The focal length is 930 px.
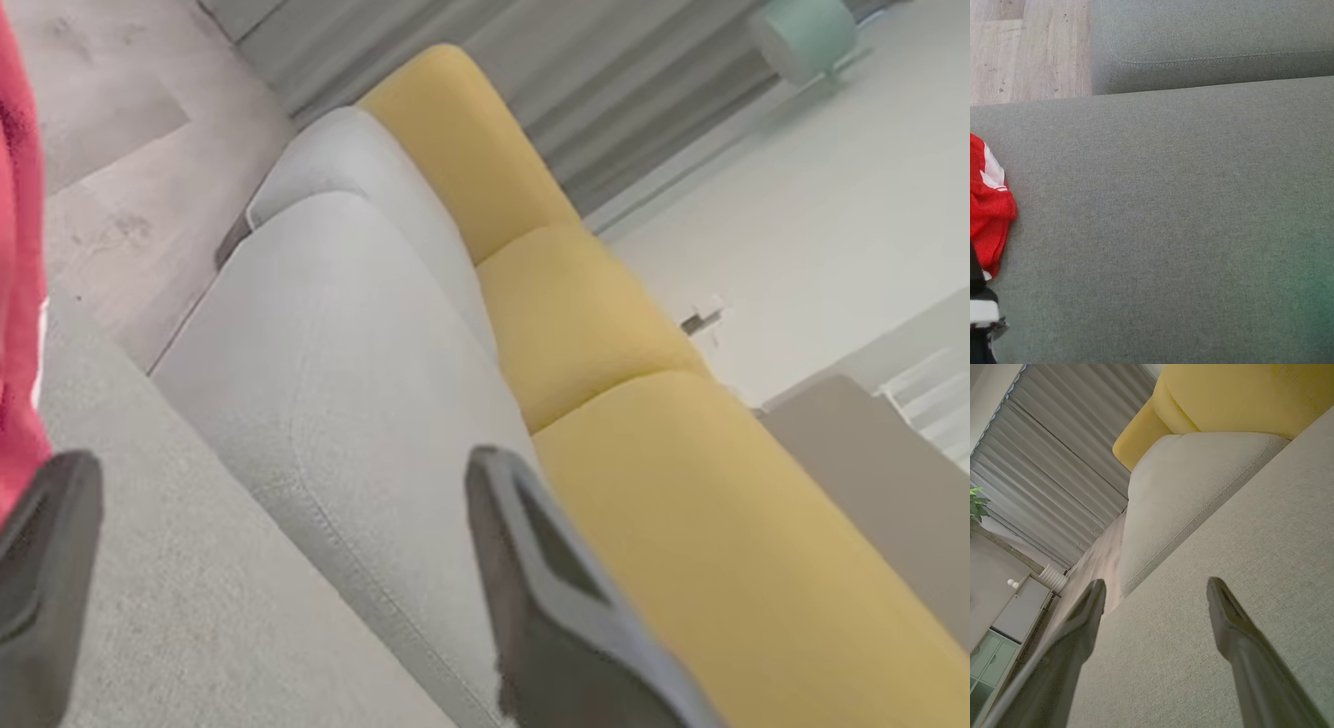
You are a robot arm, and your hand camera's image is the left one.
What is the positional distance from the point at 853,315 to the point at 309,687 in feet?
6.534

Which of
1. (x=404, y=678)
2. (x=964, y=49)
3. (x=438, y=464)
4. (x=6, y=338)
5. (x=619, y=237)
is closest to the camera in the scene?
(x=6, y=338)

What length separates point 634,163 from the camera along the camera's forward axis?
3.794 meters

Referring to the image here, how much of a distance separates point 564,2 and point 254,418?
320.4 cm

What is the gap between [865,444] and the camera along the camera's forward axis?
5.930 ft

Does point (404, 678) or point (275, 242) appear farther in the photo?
point (275, 242)

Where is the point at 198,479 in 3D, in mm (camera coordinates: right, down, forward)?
(-124, 50, 386)

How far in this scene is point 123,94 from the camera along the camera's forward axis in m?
1.862

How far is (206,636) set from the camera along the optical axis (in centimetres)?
31.0

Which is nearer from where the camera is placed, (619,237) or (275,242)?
(275,242)

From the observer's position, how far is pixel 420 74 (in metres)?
2.795

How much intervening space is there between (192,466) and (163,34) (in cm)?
242.3

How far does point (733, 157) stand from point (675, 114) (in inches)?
17.03

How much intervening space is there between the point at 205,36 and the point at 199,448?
9.592ft

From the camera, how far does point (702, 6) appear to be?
142.44 inches

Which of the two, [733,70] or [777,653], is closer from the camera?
[777,653]

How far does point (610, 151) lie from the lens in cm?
376.4

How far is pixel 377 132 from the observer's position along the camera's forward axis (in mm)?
2406

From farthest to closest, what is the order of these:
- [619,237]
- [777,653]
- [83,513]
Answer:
[619,237] > [777,653] > [83,513]

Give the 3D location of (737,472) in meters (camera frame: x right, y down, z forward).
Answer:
(0.343, 0.152, 1.384)

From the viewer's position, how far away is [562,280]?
2.337 meters

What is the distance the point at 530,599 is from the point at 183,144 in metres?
2.131

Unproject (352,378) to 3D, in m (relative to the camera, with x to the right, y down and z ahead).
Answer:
(-0.115, 0.013, 0.805)
